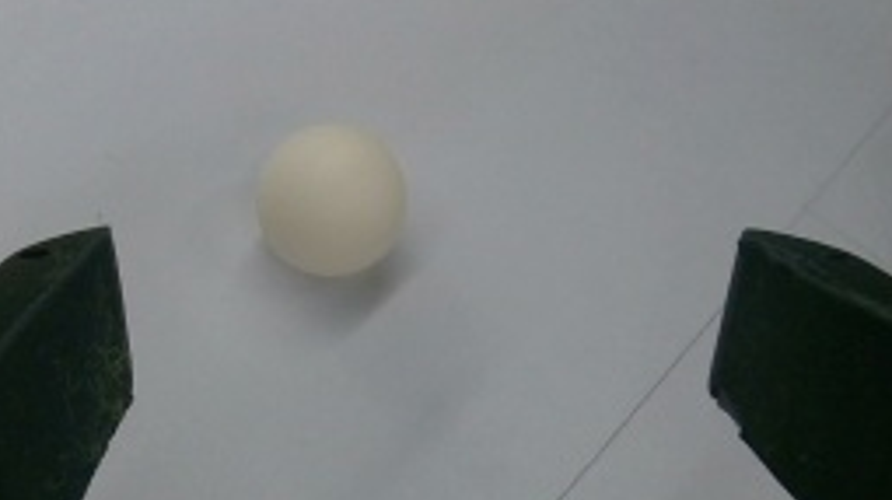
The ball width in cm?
3.8 cm
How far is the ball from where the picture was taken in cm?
18.5 cm
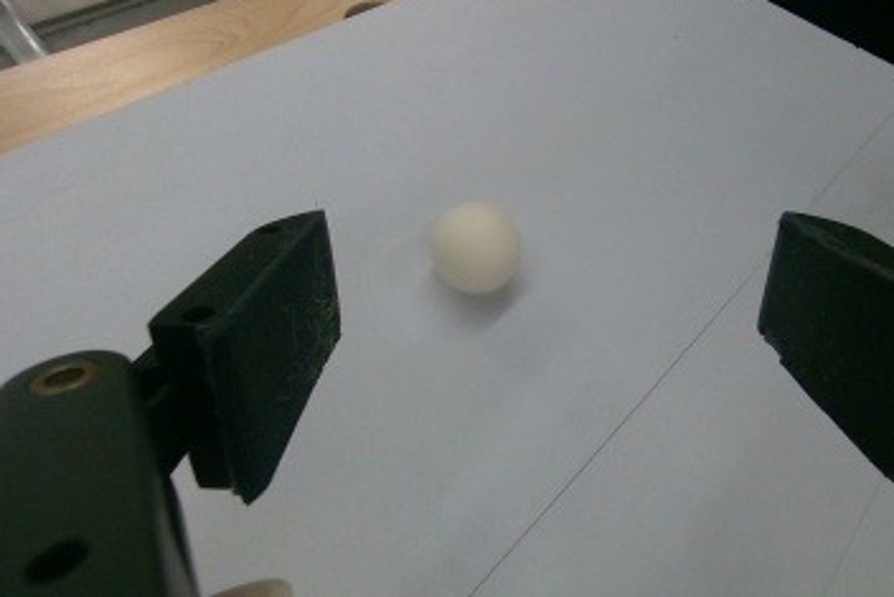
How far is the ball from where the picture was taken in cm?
22.6 cm
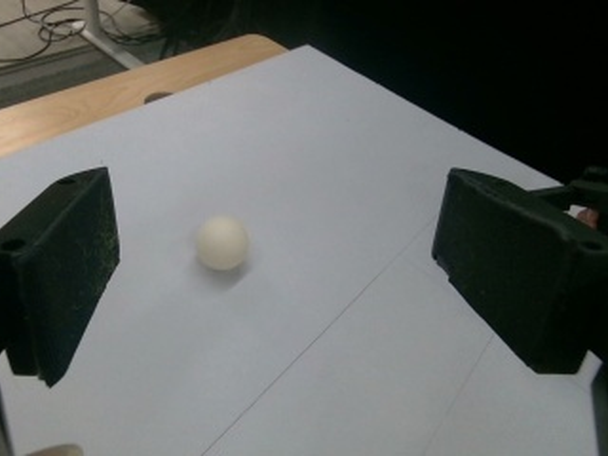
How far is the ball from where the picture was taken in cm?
29.3 cm
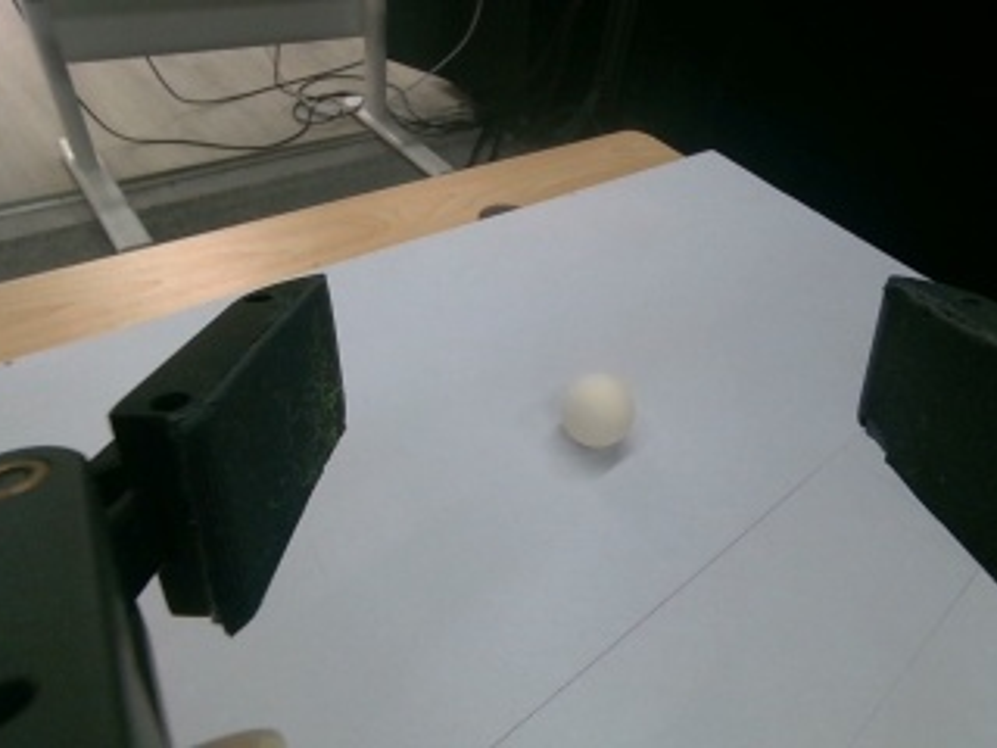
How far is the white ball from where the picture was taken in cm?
34.9 cm
